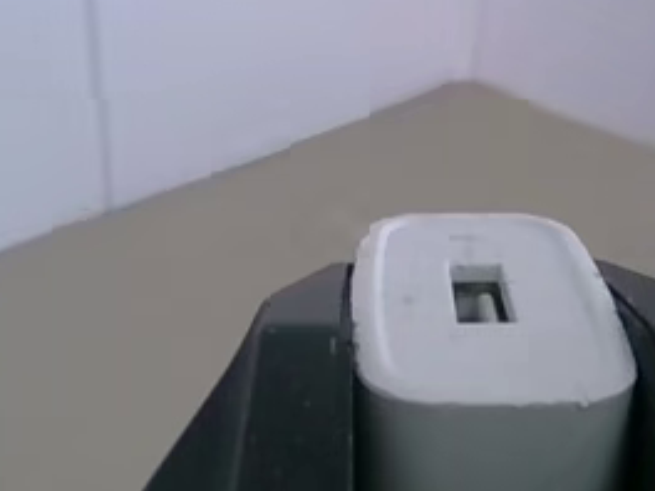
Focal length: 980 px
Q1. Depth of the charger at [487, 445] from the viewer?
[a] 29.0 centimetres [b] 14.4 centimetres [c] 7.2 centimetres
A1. c

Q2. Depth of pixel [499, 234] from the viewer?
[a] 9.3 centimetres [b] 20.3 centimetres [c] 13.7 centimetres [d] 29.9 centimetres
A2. a

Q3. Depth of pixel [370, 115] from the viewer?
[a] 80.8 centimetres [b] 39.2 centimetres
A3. a

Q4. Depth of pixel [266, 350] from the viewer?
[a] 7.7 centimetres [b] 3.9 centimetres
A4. a

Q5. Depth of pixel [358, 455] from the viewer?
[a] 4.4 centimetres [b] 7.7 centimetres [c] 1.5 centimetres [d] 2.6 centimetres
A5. b

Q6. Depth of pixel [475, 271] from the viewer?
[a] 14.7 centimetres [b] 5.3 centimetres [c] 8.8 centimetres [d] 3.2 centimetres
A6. c

